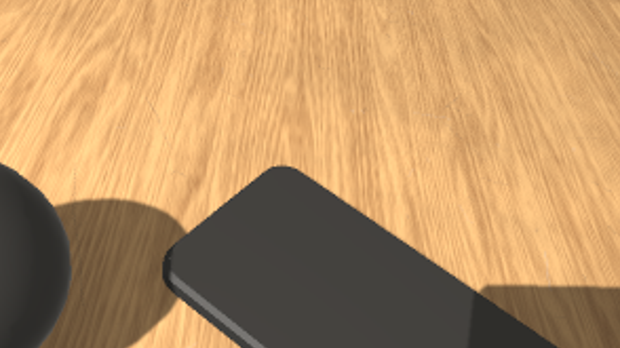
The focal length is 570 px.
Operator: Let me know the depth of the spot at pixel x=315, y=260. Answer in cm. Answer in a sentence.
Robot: The z-distance from the camera to the spot at pixel x=315, y=260 is 18.4 cm.
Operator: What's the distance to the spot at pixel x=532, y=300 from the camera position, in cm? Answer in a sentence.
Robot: Along the camera's viewing axis, the spot at pixel x=532, y=300 is 20.8 cm out.
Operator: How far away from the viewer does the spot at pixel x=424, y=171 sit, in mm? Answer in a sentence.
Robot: The spot at pixel x=424, y=171 appears at a camera distance of 244 mm.
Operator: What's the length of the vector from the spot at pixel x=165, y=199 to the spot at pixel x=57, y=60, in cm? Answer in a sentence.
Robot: The actual distance between the spot at pixel x=165, y=199 and the spot at pixel x=57, y=60 is close to 8.5 cm.
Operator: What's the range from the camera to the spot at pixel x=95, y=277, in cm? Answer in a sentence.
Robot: The spot at pixel x=95, y=277 appears at a camera distance of 16.8 cm.
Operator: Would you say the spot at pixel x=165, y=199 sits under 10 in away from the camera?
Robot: yes
